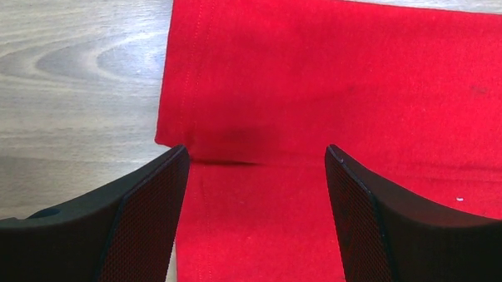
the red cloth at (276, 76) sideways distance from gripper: right by 1.1 centimeters
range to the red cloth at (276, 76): 20.3 centimeters
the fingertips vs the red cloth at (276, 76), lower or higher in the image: lower
